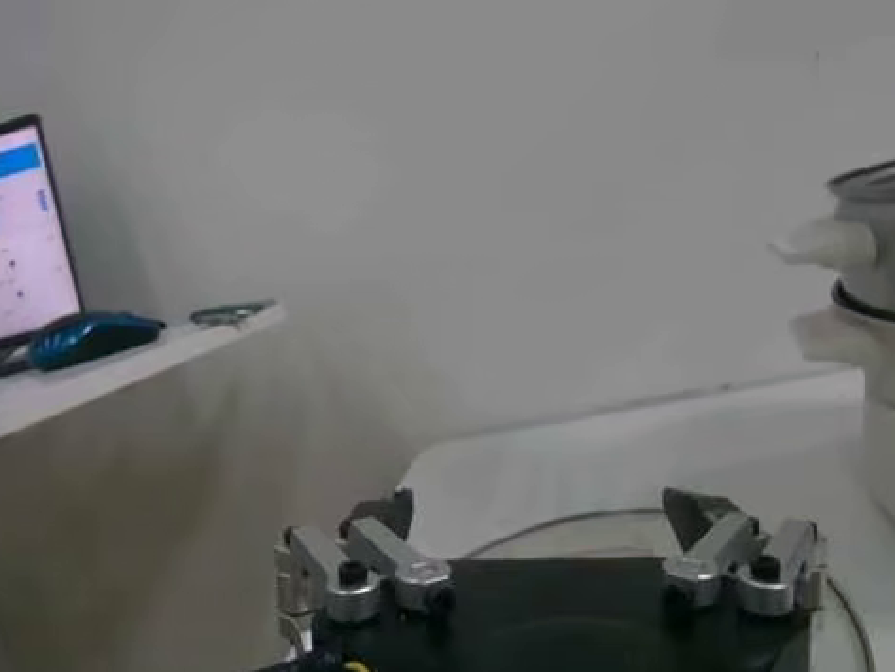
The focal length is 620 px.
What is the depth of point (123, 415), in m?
0.830
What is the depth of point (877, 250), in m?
0.339
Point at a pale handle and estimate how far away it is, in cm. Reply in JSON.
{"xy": [831, 243], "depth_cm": 35.1}
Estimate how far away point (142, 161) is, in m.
0.739
